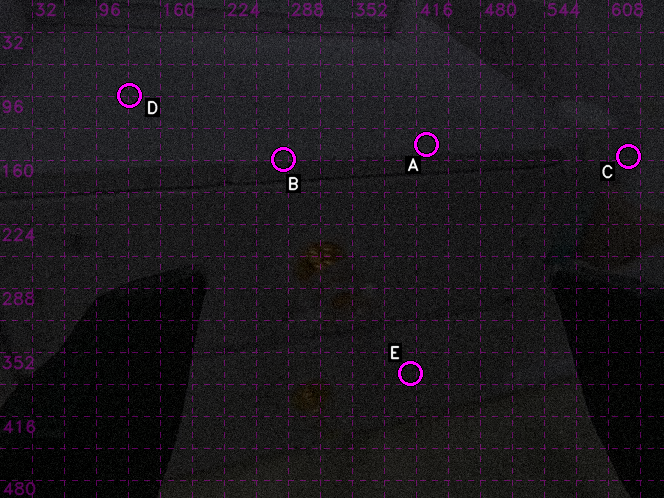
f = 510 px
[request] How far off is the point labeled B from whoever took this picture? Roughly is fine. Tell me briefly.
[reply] 119mm from the camera.
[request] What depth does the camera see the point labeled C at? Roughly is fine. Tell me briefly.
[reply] Maybe 244mm.
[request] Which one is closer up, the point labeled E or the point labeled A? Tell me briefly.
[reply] Closer: the point labeled A
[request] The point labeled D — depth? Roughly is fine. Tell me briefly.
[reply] Roughly 143mm.
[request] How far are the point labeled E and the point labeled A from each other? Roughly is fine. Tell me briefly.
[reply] The distance is about 85mm.
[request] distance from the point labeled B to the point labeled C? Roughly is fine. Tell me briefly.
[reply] Roughly 202mm.
